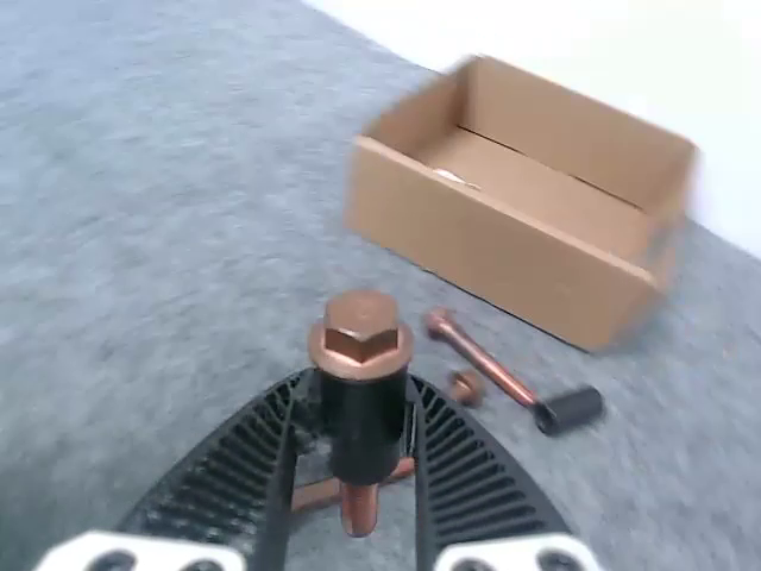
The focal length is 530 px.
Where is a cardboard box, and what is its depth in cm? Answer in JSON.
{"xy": [497, 237], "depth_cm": 30.2}
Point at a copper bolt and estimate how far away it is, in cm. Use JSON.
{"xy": [440, 324], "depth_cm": 30.1}
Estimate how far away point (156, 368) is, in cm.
26.6
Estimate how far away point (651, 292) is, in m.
0.275
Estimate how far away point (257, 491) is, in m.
0.087
